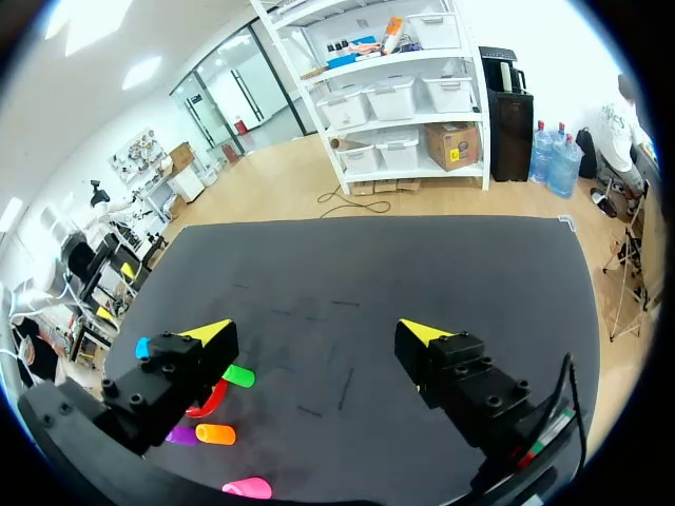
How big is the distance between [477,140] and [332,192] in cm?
120.8

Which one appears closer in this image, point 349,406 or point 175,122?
point 349,406

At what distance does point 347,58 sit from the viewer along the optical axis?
3.042ft

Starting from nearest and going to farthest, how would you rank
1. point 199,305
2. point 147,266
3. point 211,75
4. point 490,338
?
point 490,338
point 199,305
point 147,266
point 211,75

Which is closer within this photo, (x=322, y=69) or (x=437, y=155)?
(x=322, y=69)

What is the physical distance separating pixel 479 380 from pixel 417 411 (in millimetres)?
200

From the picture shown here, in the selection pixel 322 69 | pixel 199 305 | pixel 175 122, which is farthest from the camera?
pixel 175 122

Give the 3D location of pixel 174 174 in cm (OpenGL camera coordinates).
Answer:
(-274.5, 131.9, -327.1)

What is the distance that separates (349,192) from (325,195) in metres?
0.247

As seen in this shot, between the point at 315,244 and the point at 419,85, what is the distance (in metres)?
1.367

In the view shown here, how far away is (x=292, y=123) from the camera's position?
11.319 feet

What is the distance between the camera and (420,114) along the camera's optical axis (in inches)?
40.70

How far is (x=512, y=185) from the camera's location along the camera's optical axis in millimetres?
1118

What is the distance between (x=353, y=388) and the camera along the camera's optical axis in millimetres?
229

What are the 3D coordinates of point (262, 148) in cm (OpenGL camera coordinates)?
(-119.5, 189.1, -388.9)

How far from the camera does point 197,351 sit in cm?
6.8

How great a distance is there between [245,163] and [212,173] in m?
0.778

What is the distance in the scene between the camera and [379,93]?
997mm

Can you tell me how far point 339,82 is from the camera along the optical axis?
1326 millimetres

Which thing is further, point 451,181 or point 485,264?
point 451,181

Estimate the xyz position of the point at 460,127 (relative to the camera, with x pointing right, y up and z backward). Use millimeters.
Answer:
(838, 736, -1041)

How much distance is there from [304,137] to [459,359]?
3.704m

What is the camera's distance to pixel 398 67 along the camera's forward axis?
1.104m
